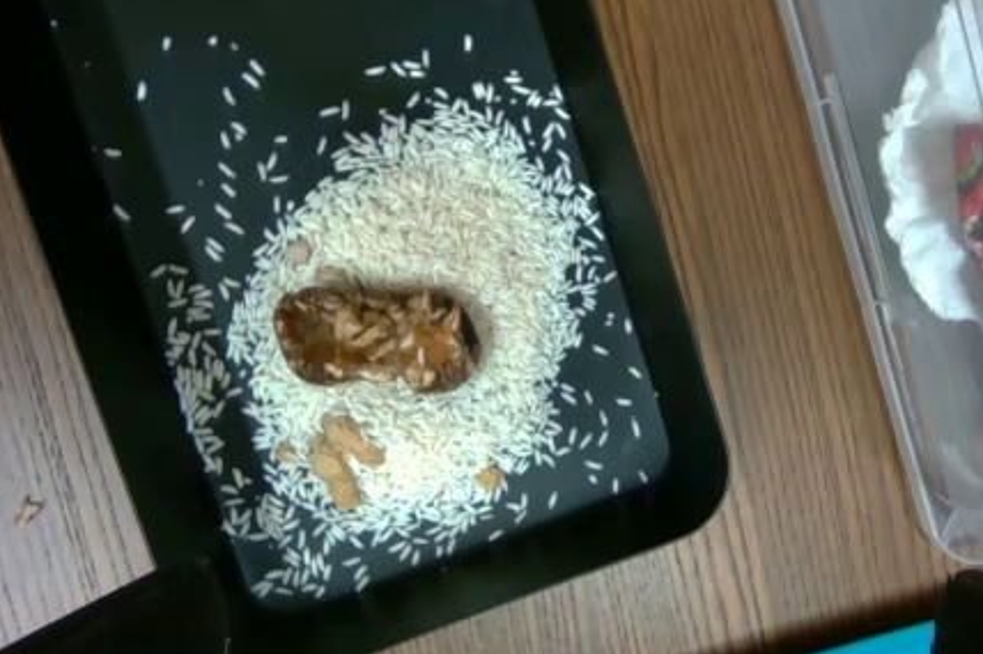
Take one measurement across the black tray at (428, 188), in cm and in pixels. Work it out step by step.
True size ≈ 19.0 cm
Edge pixels: (69, 317), (623, 119)
Size in pixels = √((623 - 69)² + (317 - 119)²) = 588 px
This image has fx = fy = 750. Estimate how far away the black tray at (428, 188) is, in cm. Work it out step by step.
Depth = focal length × true size / size in pixels = 750 × 19.0 / 588 = 24.2 cm
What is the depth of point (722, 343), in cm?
30.2
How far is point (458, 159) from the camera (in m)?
0.279
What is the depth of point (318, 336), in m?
0.256
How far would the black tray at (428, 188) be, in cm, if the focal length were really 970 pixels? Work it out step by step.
Depth = focal length × true size / size in pixels = 970 × 19.0 / 588 = 31.3 cm
